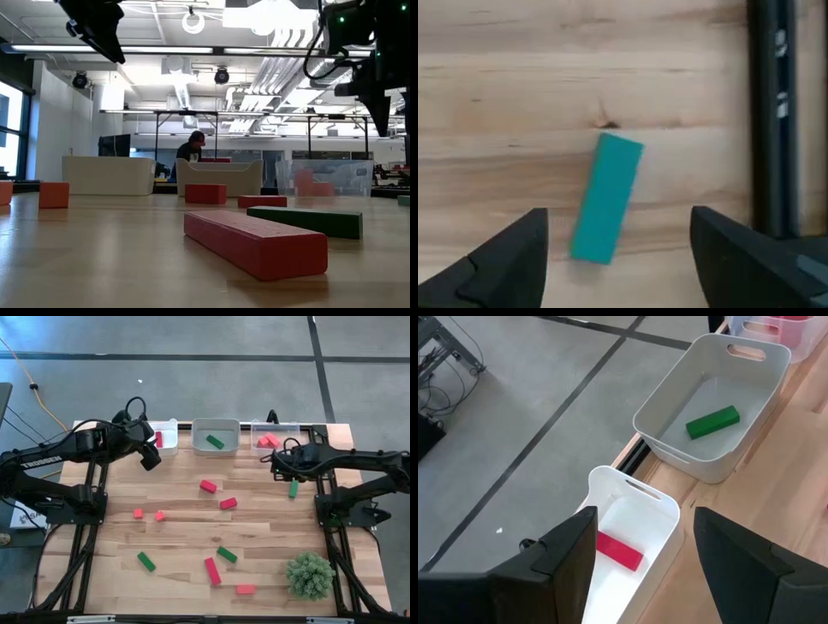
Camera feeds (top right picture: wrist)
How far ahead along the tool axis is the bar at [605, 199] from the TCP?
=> ~98 mm
